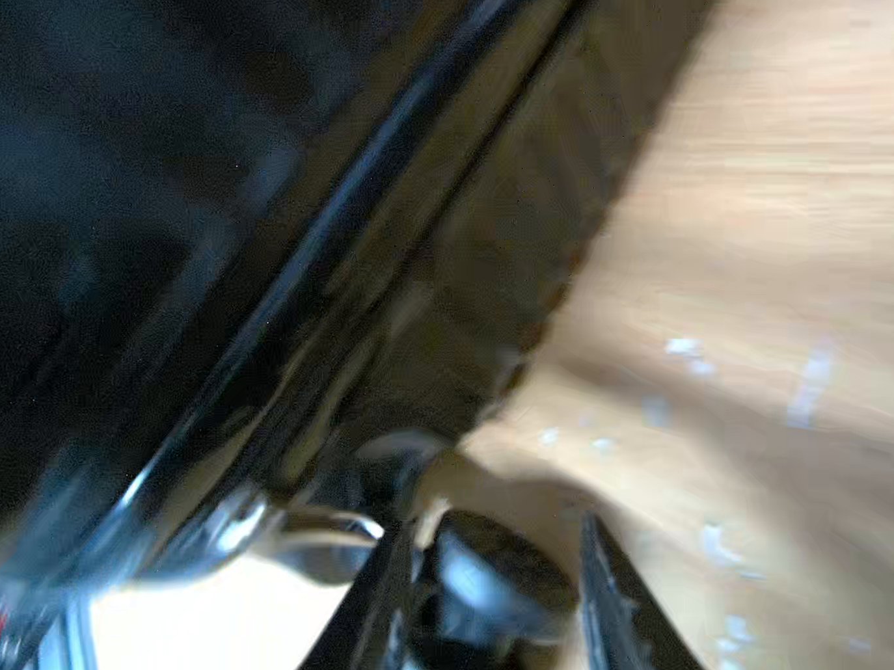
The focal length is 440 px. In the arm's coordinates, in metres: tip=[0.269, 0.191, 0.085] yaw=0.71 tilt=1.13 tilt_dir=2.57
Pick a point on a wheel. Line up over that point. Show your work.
Wheel: pixel (479, 581)
Spot straight below the gripper: (592, 568)
Gap right in the image ≈ -0.020 m
Gap up in the image ≈ -0.005 m
Image right, in the arm's axes = (cos(yaw), sin(yaw)) = (cos(0.71), sin(0.71)) = (0.758, 0.652)
Image up, in the arm's axes = (-sin(yaw), cos(yaw)) = (-0.652, 0.758)
Move = gap right × image right + gap up × image up = -0.020 × (0.758, 0.652) + (-0.005) × (-0.652, 0.758) = (-0.012, -0.017) m
Goal = tip + move = (0.269, 0.191) + (-0.012, -0.017) = (0.257, 0.174) m
Distance to move = √((-0.012)² + (-0.017)²) = 0.021 m
Lined up already (within 0.02 m)? 0.021 ≥ 0.02, so no
